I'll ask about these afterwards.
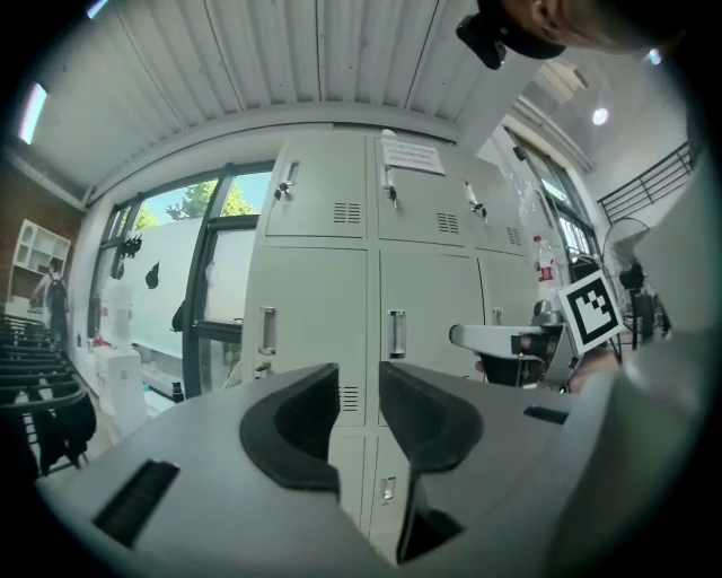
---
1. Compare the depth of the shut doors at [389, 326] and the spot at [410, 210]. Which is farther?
The spot at [410, 210].
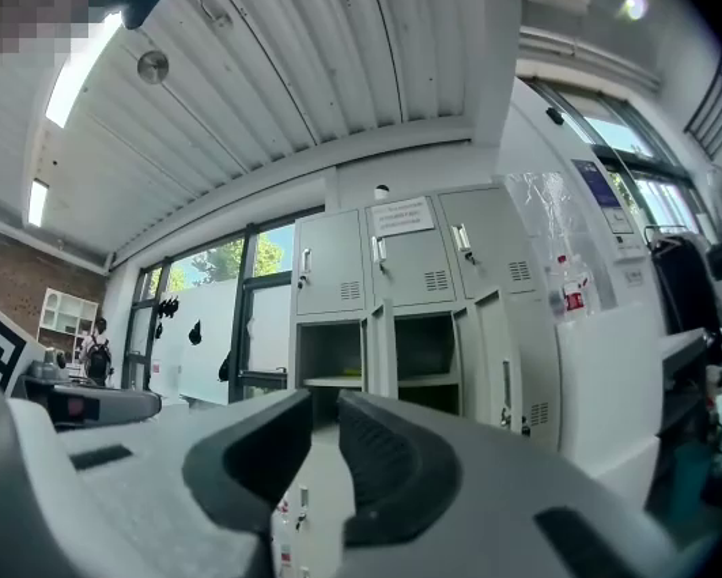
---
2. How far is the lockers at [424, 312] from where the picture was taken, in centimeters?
65.0 cm.
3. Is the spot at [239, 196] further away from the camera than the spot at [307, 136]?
Yes.
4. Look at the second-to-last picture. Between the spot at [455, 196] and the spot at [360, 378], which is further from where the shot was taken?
The spot at [455, 196].
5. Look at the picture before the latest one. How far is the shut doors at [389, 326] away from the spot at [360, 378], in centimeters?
13.4 cm.
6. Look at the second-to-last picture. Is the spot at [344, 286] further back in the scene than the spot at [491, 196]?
No.
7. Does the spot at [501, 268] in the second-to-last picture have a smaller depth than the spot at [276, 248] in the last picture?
Yes.
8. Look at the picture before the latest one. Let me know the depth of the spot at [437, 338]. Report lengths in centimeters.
37.9 cm.
